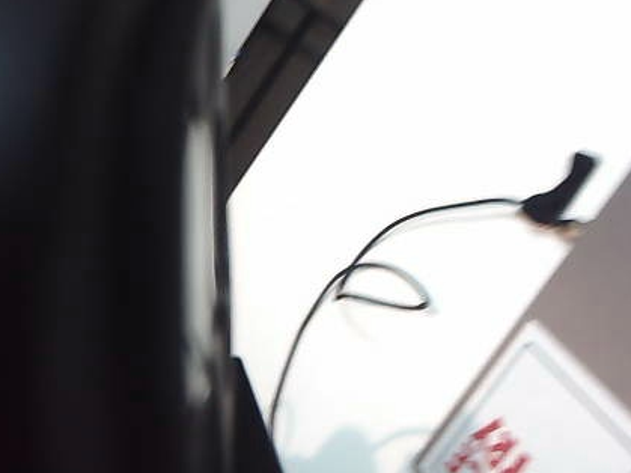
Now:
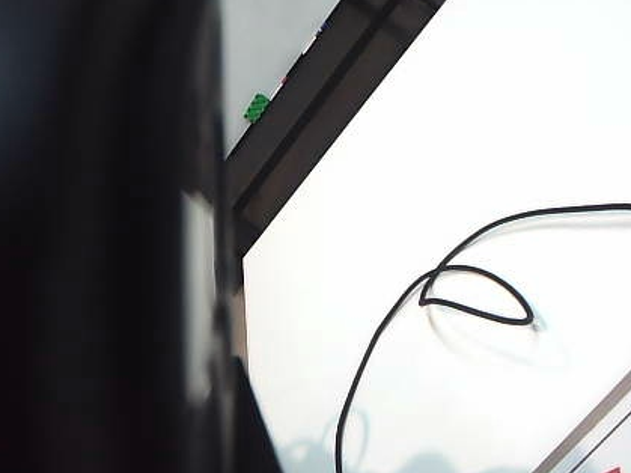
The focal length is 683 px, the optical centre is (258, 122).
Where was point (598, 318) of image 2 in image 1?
[480, 296]
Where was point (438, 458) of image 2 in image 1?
[356, 437]
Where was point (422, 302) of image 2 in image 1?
[338, 297]
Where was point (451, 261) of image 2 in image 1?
[361, 259]
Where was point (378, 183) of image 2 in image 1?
[293, 198]
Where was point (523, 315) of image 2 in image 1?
[419, 302]
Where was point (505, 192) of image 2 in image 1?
[402, 196]
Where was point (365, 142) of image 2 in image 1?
[279, 161]
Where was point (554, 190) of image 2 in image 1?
[442, 191]
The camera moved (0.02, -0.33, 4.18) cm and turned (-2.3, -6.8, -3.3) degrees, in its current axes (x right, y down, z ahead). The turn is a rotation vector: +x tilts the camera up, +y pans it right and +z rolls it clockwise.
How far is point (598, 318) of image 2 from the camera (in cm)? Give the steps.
In image 1: (480, 296)
Lens distortion: small
With the camera's turn undone = (480, 296) rotated by (2.3, 6.8, 3.3) degrees = (561, 290)
Shift in x = 561 - 598 = -37 px
Pixels from centre = 561 - 258 = 303 px
Depth = (focal length * move right - pixels from centre * move ahead) / shift = (683 * 0.02 - 303 * 4.18) / (-37) = (13.66 - 1266.54) / (-37) = -1252.88 / (-37) = 33.9 cm
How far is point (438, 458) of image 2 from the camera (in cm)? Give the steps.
In image 1: (356, 437)
Lens distortion: small
With the camera's turn undone = (356, 437) rotated by (2.3, 6.8, 3.3) degrees = (420, 418)
Shift in y = 418 - 458 = -40 px
Pixels from centre = 418 - 122 = 296 px
Depth = (focal length * move down - pixels from centre * move ahead) / shift = (683 * (-0.33) - 296 * 4.18) / (-40) = (-225.39 - 1237.28) / (-40) = -1462.67 / (-40) = 36.6 cm
